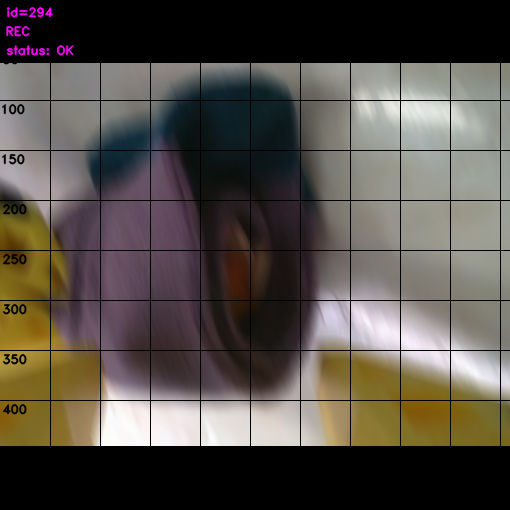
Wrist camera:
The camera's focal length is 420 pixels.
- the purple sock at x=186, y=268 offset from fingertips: left by 0.5 cm, up by 2.5 cm and forward by 0.2 cm
